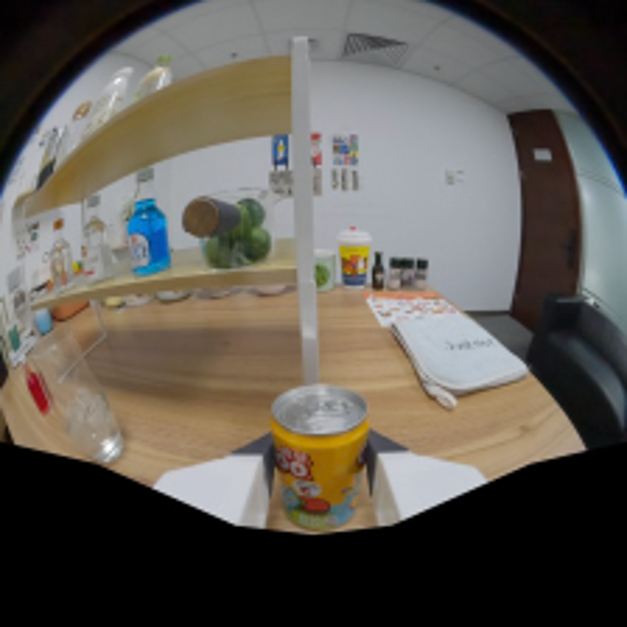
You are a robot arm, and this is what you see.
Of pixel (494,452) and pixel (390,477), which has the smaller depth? pixel (390,477)
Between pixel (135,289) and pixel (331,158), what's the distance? 195.2 cm
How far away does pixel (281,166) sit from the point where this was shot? 167.1 cm
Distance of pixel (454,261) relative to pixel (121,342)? 241.8 cm
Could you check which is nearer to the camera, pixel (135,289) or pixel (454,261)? pixel (135,289)
